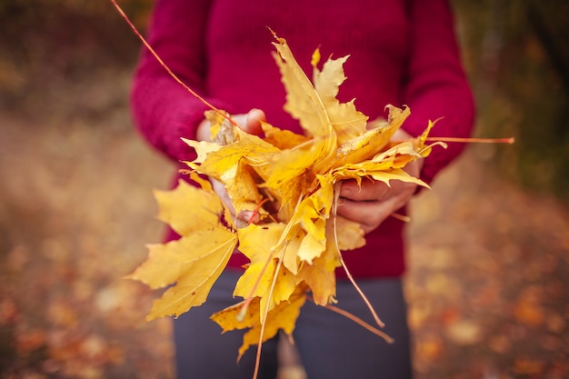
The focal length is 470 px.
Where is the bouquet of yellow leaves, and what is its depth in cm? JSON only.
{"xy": [276, 202], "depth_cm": 55.6}
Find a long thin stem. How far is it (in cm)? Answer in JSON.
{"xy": [474, 140], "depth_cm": 51.4}
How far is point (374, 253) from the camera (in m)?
0.755
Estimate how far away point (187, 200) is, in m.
0.575
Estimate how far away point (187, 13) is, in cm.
77.4
